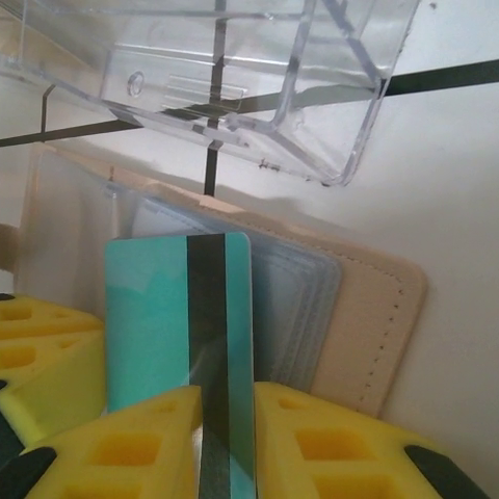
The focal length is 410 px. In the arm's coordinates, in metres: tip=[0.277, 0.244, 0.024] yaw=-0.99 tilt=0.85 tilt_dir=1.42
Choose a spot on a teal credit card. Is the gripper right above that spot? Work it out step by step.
Teal credit card: pixel (162, 313)
Going straight down, the gripper lands at: (228, 405)
Gap right in the image ≈ -0.020 m
Gap up in the image ≈ 0.021 m
Image right, in the arm's axes = (cos(yaw), sin(yaw)) = (cos(-0.99), sin(-0.99)) = (0.549, -0.836)
Image up, in the arm's axes = (-sin(yaw), cos(yaw)) = (0.836, 0.549)
Move = gap right × image right + gap up × image up = -0.020 × (0.549, -0.836) + 0.021 × (0.836, 0.549) = (0.007, 0.028) m
Target = tip + move = (0.277, 0.244) + (0.007, 0.028) = (0.284, 0.272) m
Distance to move = √(0.007² + 0.028²) = 0.029 m
Lined up (within 0.02 m)? 0.029 ≥ 0.02, so no
